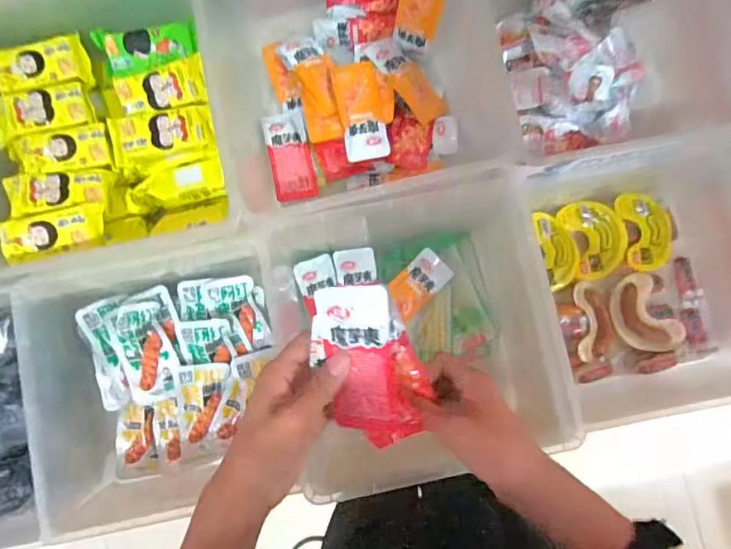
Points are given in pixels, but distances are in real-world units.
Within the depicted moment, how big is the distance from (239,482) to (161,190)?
1.229 ft

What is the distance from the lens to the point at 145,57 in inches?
21.47

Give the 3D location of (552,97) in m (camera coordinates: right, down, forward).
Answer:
(0.222, -0.210, 0.573)

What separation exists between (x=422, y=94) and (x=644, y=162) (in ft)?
0.89

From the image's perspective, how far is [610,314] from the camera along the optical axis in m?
0.65

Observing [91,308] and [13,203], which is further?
[91,308]

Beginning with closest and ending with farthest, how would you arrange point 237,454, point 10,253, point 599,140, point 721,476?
point 237,454 → point 10,253 → point 599,140 → point 721,476

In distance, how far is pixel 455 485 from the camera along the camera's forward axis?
0.47m

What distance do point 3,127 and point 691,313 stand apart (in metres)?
0.88

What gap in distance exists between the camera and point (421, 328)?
2.101 feet

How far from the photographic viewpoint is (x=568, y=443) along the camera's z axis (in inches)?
19.25

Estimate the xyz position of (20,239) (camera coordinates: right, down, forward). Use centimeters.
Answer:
(-36.5, -3.7, 51.0)

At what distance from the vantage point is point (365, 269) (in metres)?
0.63

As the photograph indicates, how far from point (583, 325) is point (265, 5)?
23.24 inches

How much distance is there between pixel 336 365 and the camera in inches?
14.33

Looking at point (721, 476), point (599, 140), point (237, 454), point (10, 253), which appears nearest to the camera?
point (237, 454)

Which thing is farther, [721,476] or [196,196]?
[721,476]

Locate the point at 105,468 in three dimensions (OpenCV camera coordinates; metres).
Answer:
(-0.352, 0.262, 0.653)

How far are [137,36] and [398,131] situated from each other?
0.32 m

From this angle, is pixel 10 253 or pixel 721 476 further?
pixel 721 476

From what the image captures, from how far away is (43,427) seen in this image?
554 millimetres

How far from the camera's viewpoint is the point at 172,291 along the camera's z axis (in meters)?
0.64

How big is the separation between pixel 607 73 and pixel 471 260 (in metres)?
0.27
